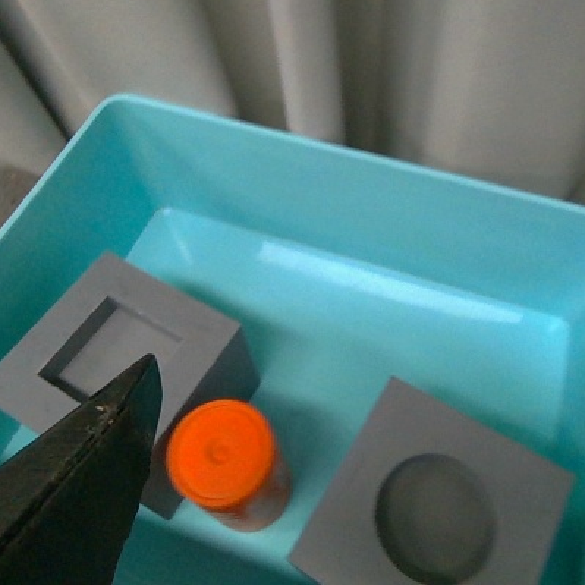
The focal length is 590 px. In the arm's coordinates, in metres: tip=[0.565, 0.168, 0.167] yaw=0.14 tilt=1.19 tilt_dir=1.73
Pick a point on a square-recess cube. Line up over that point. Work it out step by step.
Square-recess cube: at (120, 314)
Going straight down, the gripper lands at: (373, 548)
Gap right in the image ≈ -0.123 m
Gap up in the image ≈ 0.103 m
Image right, in the arm's axes = (cos(yaw), sin(yaw)) = (cos(0.14), sin(0.14)) = (0.990, 0.140)
Image up, in the arm's axes = (-sin(yaw), cos(yaw)) = (-0.140, 0.990)
Move = gap right × image right + gap up × image up = -0.123 × (0.990, 0.140) + 0.103 × (-0.140, 0.990) = (-0.136, 0.085) m
Goal = tip + move = (0.565, 0.168) + (-0.136, 0.085) = (0.429, 0.253) m
Distance to move = √((-0.136)² + 0.085²) = 0.160 m
Lined up already (within 0.02 m)? 0.160 ≥ 0.02, so no
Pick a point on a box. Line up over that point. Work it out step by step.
Box: at (364, 269)
Going straight down, the gripper lands at: (373, 548)
Gap right in the image ≈ -0.002 m
Gap up in the image ≈ 0.175 m
Image right, in the arm's axes = (cos(yaw), sin(yaw)) = (cos(0.14), sin(0.14)) = (0.990, 0.140)
Image up, in the arm's axes = (-sin(yaw), cos(yaw)) = (-0.140, 0.990)
Move = gap right × image right + gap up × image up = -0.002 × (0.990, 0.140) + 0.175 × (-0.140, 0.990) = (-0.026, 0.173) m
Goal = tip + move = (0.565, 0.168) + (-0.026, 0.173) = (0.539, 0.341) m
Distance to move = √((-0.026)² + 0.173²) = 0.175 m
Lined up already (within 0.02 m)? 0.175 ≥ 0.02, so no
